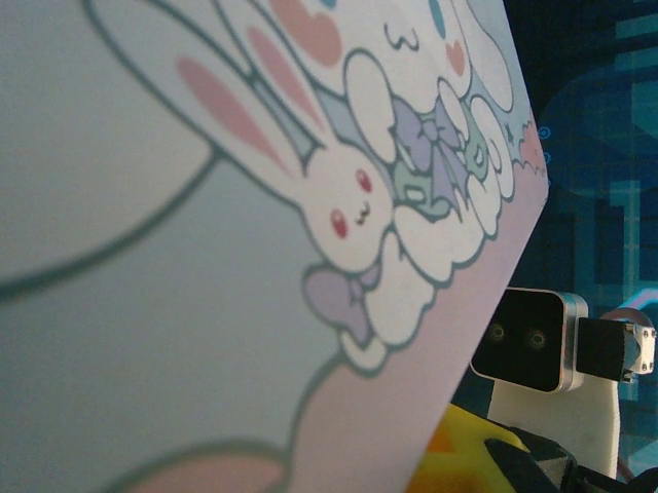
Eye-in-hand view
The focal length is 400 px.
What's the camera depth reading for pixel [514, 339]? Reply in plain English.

The range from the camera to pixel [514, 339] is 7 inches.

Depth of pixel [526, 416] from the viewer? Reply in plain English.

From the viewpoint of this photo, pixel [526, 416] is 7 inches away.

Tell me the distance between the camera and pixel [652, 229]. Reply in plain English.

The photo places pixel [652, 229] at a depth of 21 inches.

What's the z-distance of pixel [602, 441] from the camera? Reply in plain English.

The depth at pixel [602, 441] is 6 inches.

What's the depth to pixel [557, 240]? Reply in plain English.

From the viewpoint of this photo, pixel [557, 240] is 23 inches away.

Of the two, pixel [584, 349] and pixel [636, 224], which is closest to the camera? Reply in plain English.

Of pixel [584, 349] and pixel [636, 224], the lower depth value goes to pixel [584, 349].

